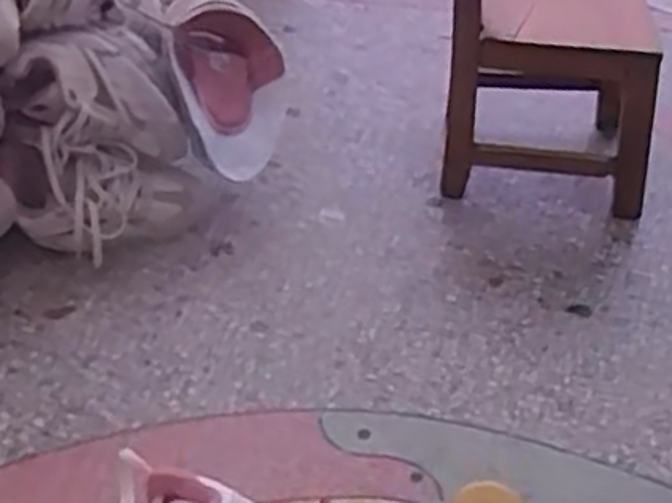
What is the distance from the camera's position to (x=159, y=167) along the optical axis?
1.21 m

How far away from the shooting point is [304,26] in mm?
1739

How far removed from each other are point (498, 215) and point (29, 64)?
595mm

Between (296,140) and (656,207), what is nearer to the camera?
(656,207)

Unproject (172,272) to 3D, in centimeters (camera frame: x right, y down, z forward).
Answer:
(-18.8, 2.1, 117.9)

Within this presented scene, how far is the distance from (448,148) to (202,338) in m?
0.42

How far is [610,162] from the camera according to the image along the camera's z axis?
1236mm

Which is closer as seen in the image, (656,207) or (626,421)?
(626,421)

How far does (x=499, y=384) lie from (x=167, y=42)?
22.65 inches

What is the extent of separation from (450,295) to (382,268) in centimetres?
9.7

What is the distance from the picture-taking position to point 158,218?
1.20 m

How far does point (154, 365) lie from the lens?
1.07 metres

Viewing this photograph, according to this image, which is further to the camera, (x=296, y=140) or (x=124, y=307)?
(x=296, y=140)

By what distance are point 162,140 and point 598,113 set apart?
0.65 meters

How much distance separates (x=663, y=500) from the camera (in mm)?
911

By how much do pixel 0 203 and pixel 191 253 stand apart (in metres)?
0.22

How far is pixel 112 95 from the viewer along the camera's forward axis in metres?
1.13

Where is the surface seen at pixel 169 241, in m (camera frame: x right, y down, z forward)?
(-0.199, -0.014, 1.217)

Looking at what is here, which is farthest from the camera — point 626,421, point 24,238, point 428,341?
point 24,238

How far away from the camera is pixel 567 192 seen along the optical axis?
4.233ft

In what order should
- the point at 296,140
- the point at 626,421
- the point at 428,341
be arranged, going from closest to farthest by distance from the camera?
the point at 626,421
the point at 428,341
the point at 296,140

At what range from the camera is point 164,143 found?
3.900 ft

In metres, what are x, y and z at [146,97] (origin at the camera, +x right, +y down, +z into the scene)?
(-0.217, -0.181, 1.150)
